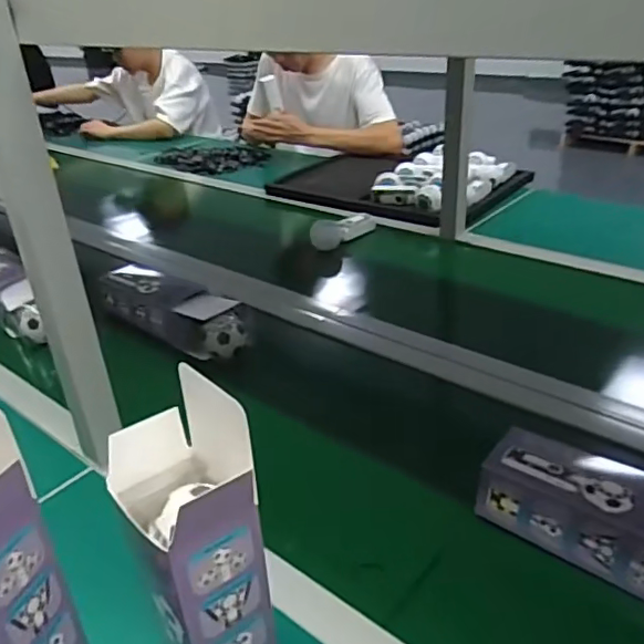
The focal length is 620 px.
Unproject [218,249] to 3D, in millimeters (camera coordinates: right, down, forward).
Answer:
(-357, -250, 2134)

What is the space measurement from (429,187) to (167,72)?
125.5cm

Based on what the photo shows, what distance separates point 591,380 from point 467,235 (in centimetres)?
116.9

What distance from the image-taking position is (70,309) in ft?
2.036

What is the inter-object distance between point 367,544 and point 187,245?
182.5 centimetres

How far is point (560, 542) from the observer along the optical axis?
0.566 meters

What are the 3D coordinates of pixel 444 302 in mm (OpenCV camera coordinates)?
(253, -40, 1280)

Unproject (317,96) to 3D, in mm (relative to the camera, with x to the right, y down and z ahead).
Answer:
(-15, -672, 1845)

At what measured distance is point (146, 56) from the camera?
2.235m

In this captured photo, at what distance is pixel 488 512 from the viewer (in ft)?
1.983

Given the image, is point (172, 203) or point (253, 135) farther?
point (172, 203)

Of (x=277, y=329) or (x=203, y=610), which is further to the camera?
(x=277, y=329)

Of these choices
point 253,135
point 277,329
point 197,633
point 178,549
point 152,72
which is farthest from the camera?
point 152,72

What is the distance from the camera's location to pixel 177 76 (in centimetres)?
212.3

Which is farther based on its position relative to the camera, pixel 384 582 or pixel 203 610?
pixel 384 582

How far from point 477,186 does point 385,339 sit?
1.900ft

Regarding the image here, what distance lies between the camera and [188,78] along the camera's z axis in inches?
85.57

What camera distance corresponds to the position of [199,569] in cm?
38.7

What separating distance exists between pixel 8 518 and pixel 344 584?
31.2 cm

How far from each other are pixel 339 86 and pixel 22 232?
140.8 centimetres

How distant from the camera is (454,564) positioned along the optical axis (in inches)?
23.37

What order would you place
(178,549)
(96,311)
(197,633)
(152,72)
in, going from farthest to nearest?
(152,72)
(96,311)
(197,633)
(178,549)

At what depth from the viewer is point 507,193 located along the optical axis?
1.465m
